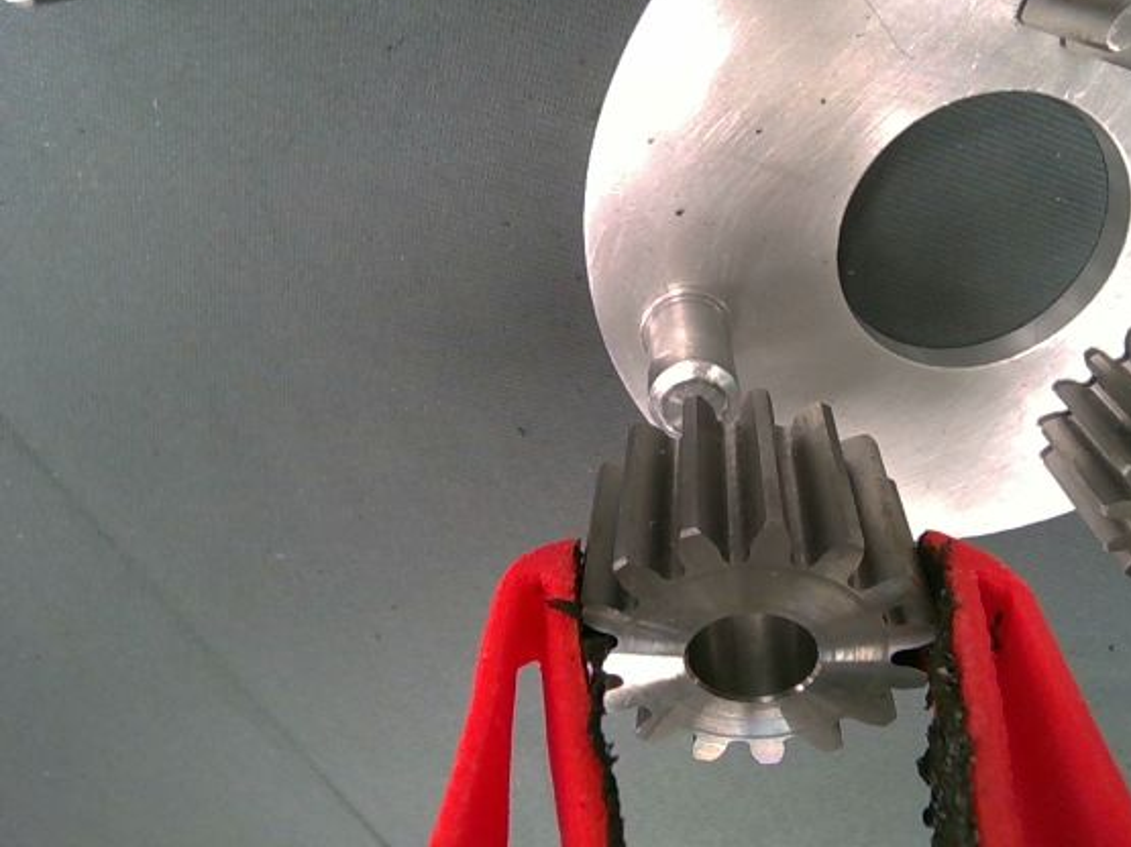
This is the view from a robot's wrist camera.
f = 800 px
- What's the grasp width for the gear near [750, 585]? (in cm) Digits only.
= 3.6
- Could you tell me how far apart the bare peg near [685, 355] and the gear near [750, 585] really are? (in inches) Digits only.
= 1.9
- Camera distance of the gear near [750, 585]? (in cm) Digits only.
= 8.2
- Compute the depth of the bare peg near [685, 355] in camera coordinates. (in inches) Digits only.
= 4.9
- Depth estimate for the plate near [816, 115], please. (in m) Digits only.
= 0.126
